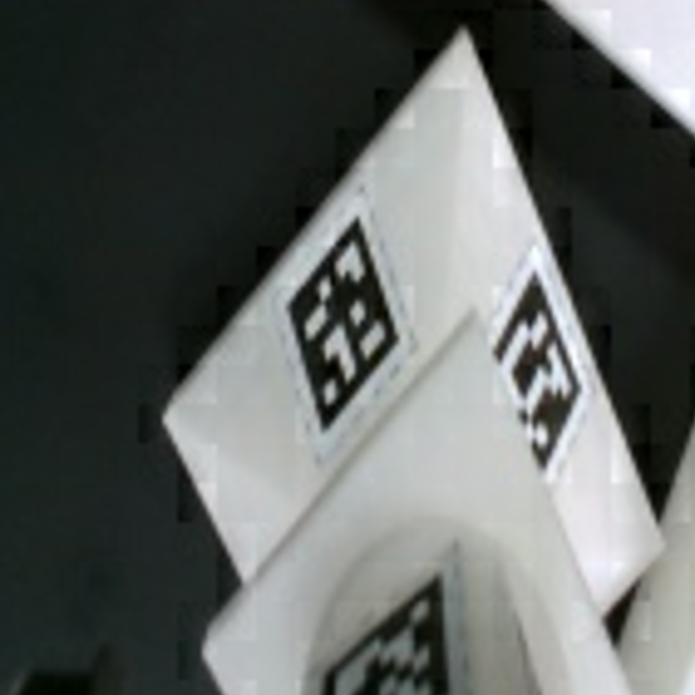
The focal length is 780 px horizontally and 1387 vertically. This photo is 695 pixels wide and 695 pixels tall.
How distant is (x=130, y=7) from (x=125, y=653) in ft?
0.297

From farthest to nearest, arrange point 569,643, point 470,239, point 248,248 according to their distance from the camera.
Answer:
point 248,248 → point 470,239 → point 569,643

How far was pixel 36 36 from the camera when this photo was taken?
0.593 feet

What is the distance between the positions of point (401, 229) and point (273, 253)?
0.035 meters

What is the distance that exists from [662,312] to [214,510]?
0.109m

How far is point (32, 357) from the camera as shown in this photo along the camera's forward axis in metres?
0.193

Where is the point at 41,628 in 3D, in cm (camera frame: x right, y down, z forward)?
(-7.6, 3.9, 20.5)

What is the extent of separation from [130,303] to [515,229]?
3.57 inches

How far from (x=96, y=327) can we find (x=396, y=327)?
2.96 inches

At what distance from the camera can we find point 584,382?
0.562 ft

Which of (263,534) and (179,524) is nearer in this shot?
(263,534)

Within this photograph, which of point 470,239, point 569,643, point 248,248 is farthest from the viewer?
point 248,248

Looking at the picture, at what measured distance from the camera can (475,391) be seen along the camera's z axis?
121 mm

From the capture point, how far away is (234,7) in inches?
6.95

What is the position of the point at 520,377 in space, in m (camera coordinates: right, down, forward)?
(0.037, 0.004, 0.164)

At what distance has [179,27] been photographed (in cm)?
17.8

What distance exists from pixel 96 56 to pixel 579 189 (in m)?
0.111

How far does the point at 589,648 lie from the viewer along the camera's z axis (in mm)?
128

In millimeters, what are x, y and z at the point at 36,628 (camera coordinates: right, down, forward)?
(-77, 39, 205)

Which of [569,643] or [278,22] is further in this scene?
[278,22]

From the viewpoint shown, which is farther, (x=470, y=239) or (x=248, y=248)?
(x=248, y=248)

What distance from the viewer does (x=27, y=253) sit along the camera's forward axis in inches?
7.45

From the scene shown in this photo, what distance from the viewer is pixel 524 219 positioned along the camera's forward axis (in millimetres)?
166
